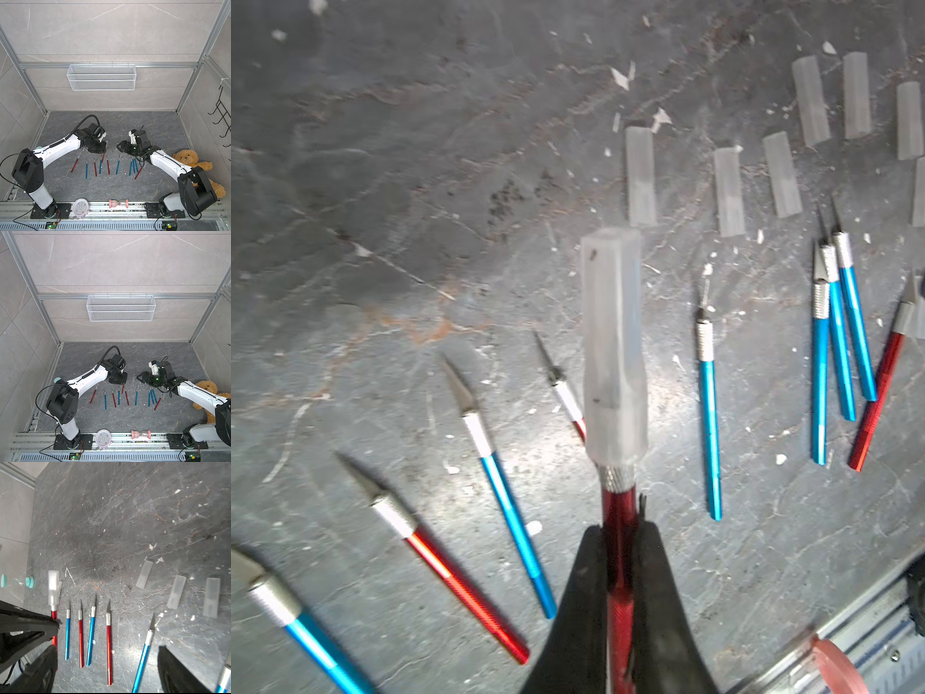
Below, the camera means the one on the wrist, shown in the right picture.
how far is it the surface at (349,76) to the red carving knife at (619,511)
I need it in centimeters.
As the crow flies, the surface at (349,76) to the red carving knife at (619,511) is 16.3 cm.
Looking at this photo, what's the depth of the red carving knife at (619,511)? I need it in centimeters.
From the viewpoint of this photo, the red carving knife at (619,511) is 7.8 cm away.
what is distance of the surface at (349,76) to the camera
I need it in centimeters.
The surface at (349,76) is at a depth of 14.4 cm.
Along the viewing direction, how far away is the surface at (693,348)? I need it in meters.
The z-distance from the camera to the surface at (693,348) is 0.204 m.
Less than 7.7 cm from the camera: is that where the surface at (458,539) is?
no
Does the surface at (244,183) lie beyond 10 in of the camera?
no
